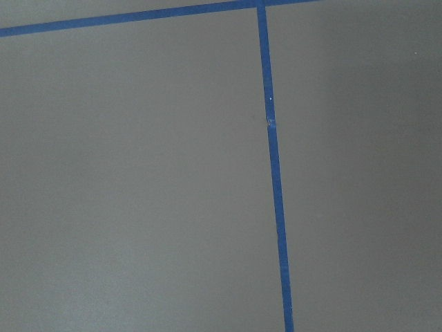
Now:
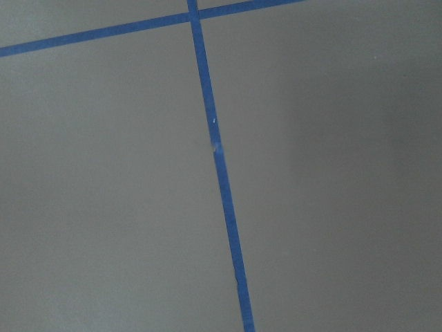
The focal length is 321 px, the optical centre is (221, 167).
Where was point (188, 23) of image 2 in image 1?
[255, 9]
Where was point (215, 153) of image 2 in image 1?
[269, 127]
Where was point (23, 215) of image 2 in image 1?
[101, 167]
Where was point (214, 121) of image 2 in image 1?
[270, 98]
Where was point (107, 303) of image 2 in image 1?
[169, 245]
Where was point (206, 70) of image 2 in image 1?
[267, 53]
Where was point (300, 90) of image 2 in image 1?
[347, 78]
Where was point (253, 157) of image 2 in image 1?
[301, 133]
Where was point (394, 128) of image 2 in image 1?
[424, 118]
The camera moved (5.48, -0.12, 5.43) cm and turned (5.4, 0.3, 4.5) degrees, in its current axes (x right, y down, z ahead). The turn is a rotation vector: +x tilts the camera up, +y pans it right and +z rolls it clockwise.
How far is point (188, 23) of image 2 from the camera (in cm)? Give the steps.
In image 1: (255, 9)
Lens distortion: small
Without the rotation = (255, 9) rotated by (-5.4, -0.3, -4.5) degrees = (241, 43)
Shift in x = 241 - 188 = 53 px
Pixels from centre = 241 - 221 = 20 px
Depth = (focal length × move right - pixels from centre × move ahead) / shift = (321 × 5.48 - 20 × 5.43) / 53 = (1759.08 - 108.6) / 53 = 1650.48 / 53 = 31.1 cm
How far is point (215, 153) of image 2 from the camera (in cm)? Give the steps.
In image 1: (269, 127)
Lens distortion: small
Without the rotation = (269, 127) rotated by (-5.4, -0.3, -4.5) degrees = (265, 154)
Shift in x = 265 - 215 = 50 px
Pixels from centre = 265 - 221 = 44 px
Depth = (focal length × move right - pixels from centre × move ahead) / shift = (321 × 5.48 - 44 × 5.43) / 50 = (1759.08 - 238.92) / 50 = 1520.16 / 50 = 30.4 cm
